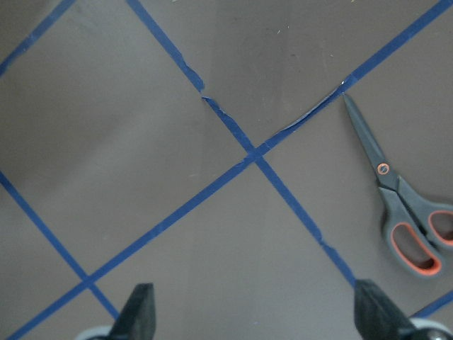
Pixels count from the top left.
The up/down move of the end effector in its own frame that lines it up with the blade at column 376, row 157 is 5.2 centimeters up.
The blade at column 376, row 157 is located 21.7 centimeters from the end effector's fingertips.
